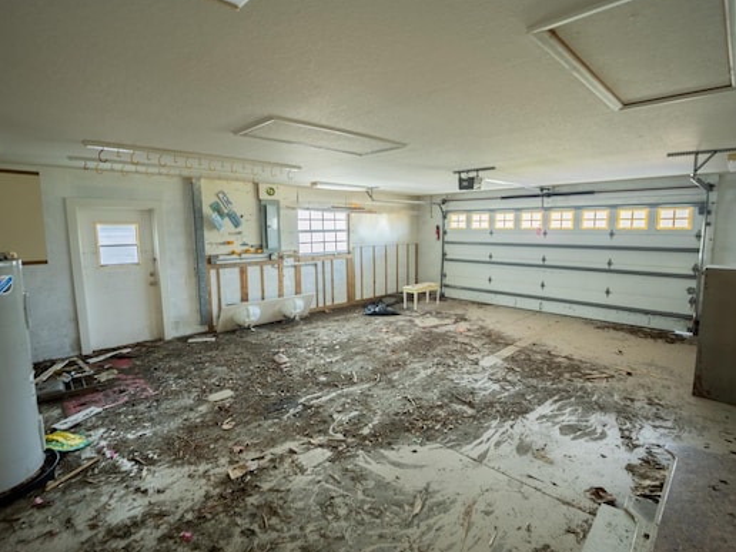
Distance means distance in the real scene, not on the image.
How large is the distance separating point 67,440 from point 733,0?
4704 mm

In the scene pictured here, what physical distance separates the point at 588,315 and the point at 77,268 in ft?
28.1

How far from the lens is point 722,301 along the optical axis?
3376mm

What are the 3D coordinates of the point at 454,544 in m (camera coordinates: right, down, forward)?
(0.48, 1.48, 1.94)

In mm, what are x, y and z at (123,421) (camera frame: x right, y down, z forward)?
(-2222, 1325, 3271)

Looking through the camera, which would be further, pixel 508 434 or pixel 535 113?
pixel 508 434

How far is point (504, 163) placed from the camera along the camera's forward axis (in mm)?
4312

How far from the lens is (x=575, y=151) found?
367 centimetres

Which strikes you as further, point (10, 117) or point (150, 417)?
point (150, 417)

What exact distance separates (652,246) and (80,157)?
8524 millimetres

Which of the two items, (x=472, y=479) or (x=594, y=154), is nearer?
(x=472, y=479)

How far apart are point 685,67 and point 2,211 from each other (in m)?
5.21

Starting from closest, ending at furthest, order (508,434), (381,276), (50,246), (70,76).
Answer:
(70,76), (508,434), (50,246), (381,276)

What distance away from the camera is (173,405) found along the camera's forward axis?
3540 millimetres

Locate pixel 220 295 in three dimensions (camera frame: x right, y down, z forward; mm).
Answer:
(-2510, 336, 6062)

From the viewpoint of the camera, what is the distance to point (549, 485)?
93.0 inches

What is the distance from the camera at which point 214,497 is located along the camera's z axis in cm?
233

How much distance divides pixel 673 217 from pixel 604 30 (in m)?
6.11

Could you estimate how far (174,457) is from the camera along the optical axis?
2.76 metres

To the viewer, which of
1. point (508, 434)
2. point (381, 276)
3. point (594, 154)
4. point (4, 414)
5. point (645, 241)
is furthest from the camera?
point (381, 276)

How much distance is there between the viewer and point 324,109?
2.34 metres

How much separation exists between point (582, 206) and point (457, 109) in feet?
18.6

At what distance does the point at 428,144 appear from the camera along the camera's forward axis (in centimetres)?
332
